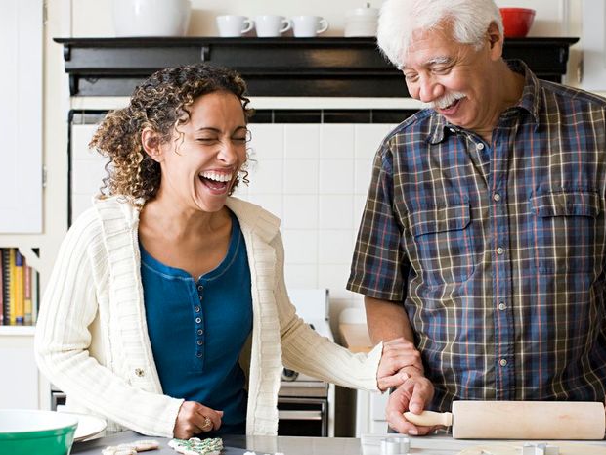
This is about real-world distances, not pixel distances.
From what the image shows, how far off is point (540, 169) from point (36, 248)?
88.9 inches

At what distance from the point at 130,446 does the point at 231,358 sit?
30 centimetres

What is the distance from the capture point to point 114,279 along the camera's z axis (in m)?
1.55

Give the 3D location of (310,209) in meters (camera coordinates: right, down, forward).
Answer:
(0.03, -0.06, 3.48)

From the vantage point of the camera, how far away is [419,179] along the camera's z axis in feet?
5.88

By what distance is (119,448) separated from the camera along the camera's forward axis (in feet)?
4.50

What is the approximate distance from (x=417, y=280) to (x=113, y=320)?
58 centimetres

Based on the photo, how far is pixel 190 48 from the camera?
3331 millimetres

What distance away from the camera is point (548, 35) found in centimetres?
345

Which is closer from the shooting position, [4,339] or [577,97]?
[577,97]

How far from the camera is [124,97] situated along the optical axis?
3.46m

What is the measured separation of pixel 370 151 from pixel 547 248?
179 cm

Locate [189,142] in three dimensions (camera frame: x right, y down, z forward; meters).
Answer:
(-0.19, -0.14, 1.60)

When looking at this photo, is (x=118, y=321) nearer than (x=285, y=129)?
Yes

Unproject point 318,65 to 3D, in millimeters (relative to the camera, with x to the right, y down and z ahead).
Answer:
(53, -566, 3334)

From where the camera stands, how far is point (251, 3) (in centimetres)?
346

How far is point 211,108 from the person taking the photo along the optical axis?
1604 mm

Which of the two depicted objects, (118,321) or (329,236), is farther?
(329,236)

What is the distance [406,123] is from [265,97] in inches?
63.8

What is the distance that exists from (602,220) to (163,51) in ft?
6.61

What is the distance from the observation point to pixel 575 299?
1.69m
